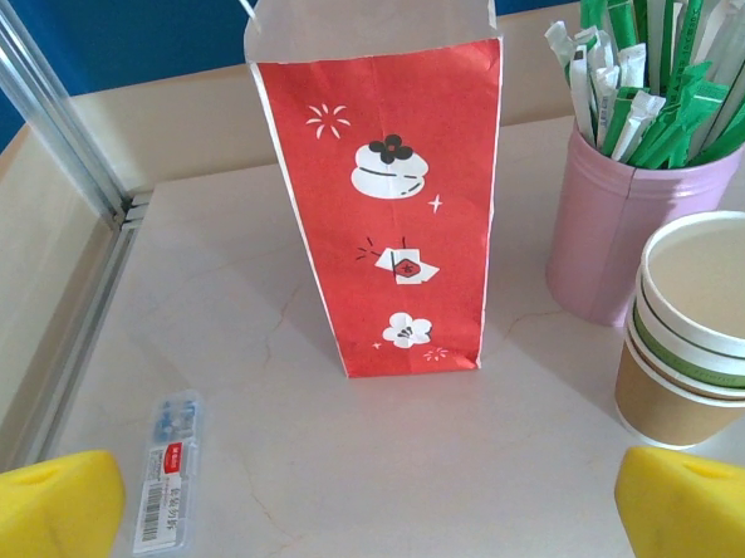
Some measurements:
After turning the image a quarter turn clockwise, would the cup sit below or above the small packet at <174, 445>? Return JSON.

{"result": "below"}

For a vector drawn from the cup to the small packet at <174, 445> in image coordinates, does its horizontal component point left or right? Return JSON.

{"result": "left"}

